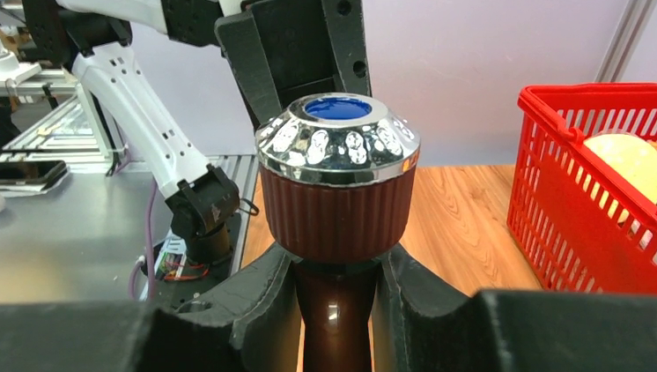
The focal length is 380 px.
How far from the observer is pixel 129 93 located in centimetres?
46.7

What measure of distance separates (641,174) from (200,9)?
49.0cm

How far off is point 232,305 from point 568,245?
0.499 metres

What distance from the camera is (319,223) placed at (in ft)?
0.255

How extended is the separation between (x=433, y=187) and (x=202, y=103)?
495mm

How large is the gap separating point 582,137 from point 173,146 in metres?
0.483

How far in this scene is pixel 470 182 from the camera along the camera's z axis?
2.491ft

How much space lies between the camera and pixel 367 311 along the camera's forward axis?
0.101m

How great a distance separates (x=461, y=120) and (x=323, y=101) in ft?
2.585

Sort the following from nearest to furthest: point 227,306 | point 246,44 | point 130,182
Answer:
point 227,306, point 246,44, point 130,182

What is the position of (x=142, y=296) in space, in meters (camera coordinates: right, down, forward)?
(-0.260, 0.154, 0.528)

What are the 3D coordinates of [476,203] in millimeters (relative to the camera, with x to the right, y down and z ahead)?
(277, 32, 701)

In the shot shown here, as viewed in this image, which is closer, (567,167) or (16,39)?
(567,167)

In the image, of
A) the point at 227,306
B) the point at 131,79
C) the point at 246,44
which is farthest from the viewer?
the point at 131,79

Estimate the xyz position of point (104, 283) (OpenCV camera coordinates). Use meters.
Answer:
(-0.323, 0.141, 0.547)

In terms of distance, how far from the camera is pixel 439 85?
76.2cm

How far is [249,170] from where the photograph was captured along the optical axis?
0.795 meters

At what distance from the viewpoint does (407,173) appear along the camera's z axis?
0.257 feet

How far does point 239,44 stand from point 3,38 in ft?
4.329

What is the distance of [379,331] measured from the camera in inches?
3.64

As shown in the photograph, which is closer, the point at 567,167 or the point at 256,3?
the point at 256,3

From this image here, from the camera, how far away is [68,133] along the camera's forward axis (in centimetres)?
91.5

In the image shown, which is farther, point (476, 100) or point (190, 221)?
point (476, 100)
